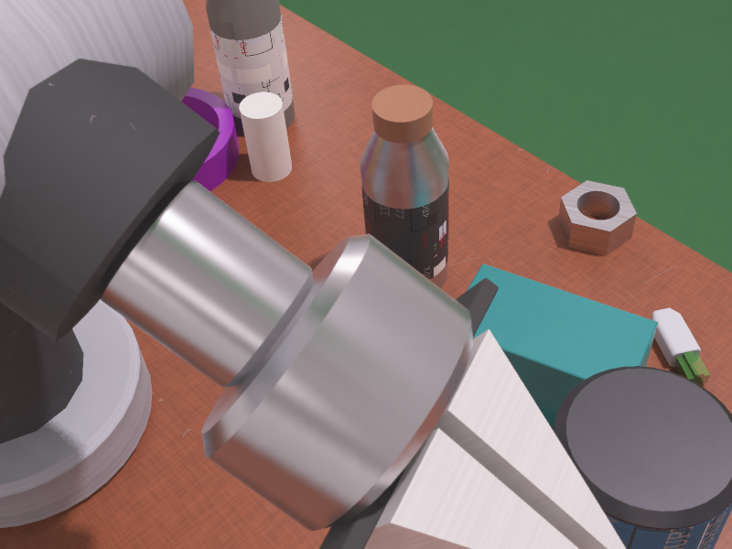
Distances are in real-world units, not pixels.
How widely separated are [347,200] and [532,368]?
0.197 m

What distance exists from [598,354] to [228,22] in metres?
0.305

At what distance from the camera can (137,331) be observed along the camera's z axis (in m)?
0.530

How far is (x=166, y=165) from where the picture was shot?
240 mm

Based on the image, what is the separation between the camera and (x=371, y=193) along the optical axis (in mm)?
483

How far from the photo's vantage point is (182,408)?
49.3 centimetres

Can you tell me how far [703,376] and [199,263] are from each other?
316 millimetres

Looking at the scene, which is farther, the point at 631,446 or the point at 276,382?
the point at 631,446

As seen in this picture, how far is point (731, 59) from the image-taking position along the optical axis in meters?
2.038

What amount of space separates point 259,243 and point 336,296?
33 millimetres

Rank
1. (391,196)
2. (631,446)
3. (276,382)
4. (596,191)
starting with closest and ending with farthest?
(276,382) → (631,446) → (391,196) → (596,191)

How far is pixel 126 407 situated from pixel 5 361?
6.8cm

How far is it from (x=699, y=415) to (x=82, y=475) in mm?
281

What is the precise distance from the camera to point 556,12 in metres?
2.203

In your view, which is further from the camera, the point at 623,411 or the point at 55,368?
the point at 55,368

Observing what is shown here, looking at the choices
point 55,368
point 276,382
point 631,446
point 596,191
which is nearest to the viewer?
point 276,382

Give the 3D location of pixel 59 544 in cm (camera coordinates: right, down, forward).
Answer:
(-14.5, 12.8, 44.4)

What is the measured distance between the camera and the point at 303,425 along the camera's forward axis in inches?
9.46

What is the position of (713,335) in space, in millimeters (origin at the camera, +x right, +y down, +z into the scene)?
(187, 33, 505)

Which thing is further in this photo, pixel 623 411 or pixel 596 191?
pixel 596 191

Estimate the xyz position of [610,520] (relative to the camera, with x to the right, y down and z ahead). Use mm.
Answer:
(82, 82, 312)

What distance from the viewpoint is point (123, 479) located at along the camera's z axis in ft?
1.529

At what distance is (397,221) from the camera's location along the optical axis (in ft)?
1.598
